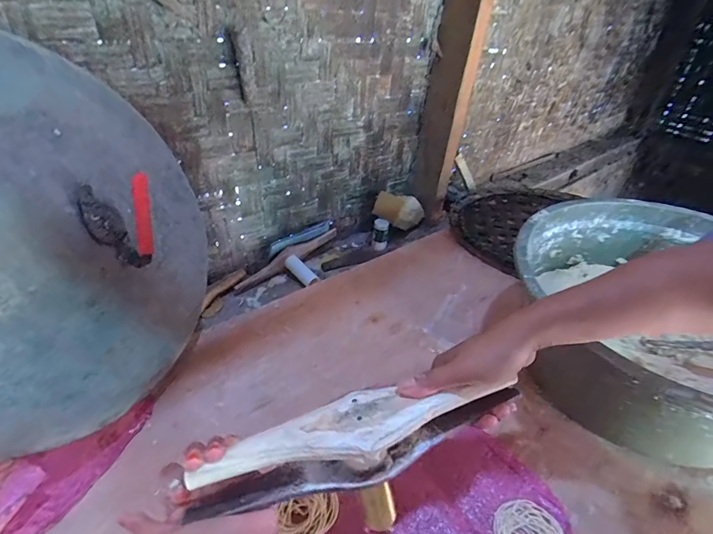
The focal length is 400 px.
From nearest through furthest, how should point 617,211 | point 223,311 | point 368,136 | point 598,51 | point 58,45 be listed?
point 58,45
point 617,211
point 223,311
point 368,136
point 598,51

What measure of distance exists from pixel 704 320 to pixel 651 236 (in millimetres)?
410

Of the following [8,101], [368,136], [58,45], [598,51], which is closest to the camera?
[8,101]

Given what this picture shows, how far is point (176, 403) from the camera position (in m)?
0.53

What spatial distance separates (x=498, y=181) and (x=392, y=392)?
1.13 meters

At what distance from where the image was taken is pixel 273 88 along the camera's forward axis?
2.362 feet

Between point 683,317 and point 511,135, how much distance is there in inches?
39.91

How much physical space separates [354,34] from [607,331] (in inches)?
26.48

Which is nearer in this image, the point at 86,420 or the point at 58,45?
the point at 86,420

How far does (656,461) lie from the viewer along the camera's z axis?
492 mm

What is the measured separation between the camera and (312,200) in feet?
2.99

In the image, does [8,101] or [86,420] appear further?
[86,420]

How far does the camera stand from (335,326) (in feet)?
2.16

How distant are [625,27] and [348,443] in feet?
4.74

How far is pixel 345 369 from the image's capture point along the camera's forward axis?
23.47 inches

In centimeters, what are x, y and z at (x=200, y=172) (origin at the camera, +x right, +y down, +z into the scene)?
(-28.0, -17.0, 71.5)

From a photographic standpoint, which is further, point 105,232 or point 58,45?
point 58,45

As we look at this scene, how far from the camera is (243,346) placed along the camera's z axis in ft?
2.02

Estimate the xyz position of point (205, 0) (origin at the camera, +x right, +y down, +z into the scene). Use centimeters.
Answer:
(-22.3, -39.3, 58.6)

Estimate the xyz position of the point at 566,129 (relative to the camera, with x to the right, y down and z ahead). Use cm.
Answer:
(73.3, -48.0, 139.1)

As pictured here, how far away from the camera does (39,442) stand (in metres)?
0.40

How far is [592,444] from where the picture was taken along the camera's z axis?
51.5cm

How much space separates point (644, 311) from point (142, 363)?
0.53 m
